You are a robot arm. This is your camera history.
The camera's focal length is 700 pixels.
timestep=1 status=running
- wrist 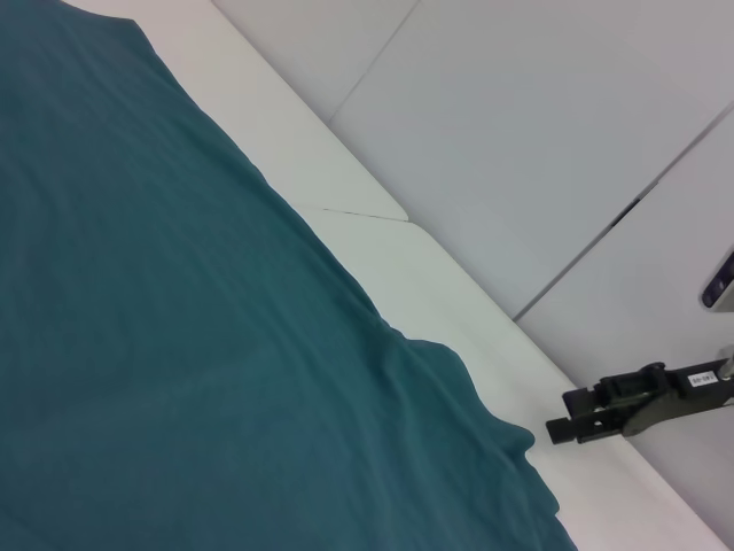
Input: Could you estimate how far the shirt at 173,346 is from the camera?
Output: The depth is 37.9 centimetres.
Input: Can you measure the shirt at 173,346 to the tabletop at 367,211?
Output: I get 45.2 centimetres.
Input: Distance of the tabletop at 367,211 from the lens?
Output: I'd say 80.2 centimetres.
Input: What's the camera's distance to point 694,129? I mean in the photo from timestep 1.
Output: About 75.2 centimetres.
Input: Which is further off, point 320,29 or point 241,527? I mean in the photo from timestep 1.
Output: Point 320,29.
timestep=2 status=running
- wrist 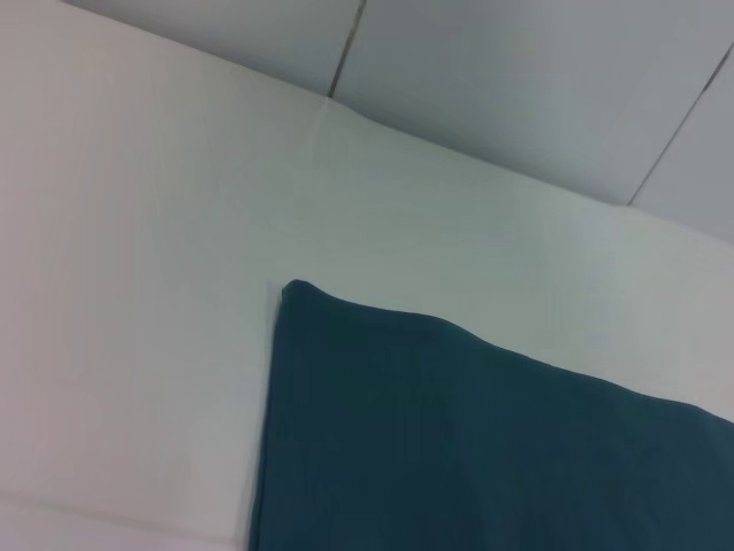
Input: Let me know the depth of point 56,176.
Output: 45.9 centimetres.
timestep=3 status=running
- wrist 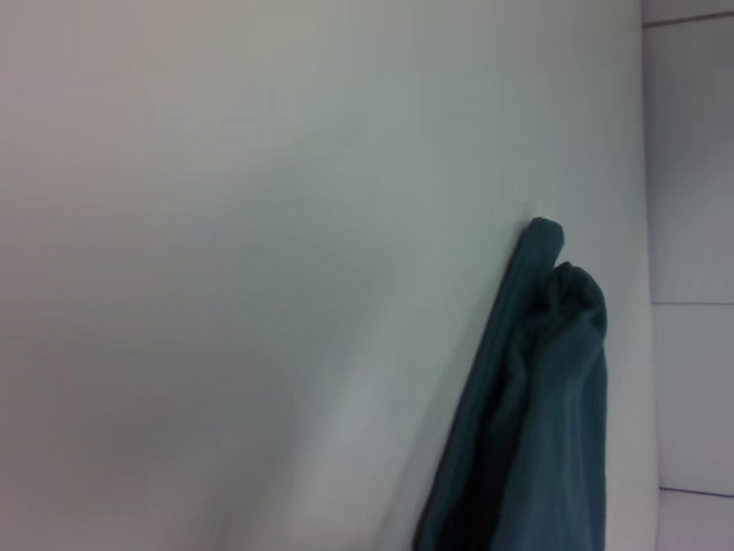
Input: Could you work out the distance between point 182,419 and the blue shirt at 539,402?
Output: Somewhere around 17.2 centimetres.
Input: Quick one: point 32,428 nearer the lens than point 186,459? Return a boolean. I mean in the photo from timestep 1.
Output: true
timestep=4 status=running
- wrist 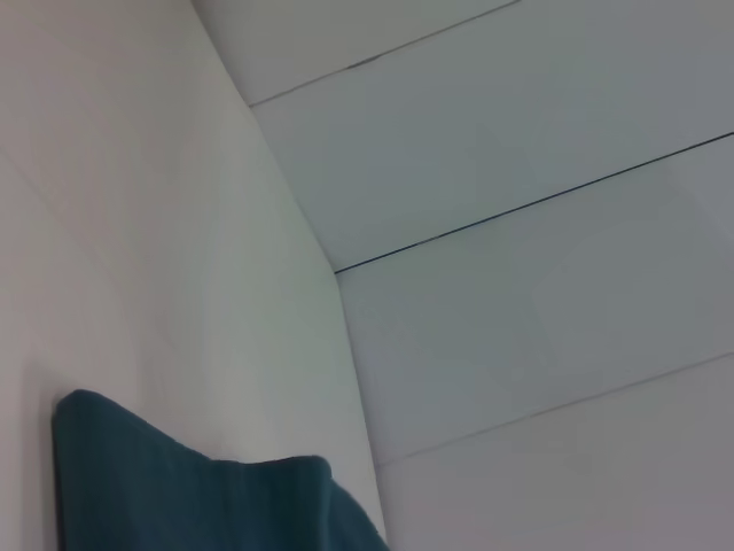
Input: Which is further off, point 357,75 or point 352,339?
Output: Point 352,339, I'd say.
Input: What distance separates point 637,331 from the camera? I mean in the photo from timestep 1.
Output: Looks like 79.2 centimetres.
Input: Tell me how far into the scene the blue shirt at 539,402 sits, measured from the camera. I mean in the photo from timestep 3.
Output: Roughly 25.7 centimetres from the viewpoint.
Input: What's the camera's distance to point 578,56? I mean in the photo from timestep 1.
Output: Depth: 80.5 centimetres.
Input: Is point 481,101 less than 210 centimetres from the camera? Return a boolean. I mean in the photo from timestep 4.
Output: true
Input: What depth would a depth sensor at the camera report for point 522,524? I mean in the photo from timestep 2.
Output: Maybe 36.5 centimetres.
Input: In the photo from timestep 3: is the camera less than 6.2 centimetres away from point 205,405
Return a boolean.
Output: false
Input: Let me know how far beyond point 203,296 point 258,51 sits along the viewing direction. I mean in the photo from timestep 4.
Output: Just about 36.5 centimetres.
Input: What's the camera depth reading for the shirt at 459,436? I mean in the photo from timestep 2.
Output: Approximately 39.6 centimetres.
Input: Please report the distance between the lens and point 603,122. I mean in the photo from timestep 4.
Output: It's roughly 110.5 centimetres from the lens.
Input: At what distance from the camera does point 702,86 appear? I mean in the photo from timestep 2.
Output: 75.9 centimetres from the camera.
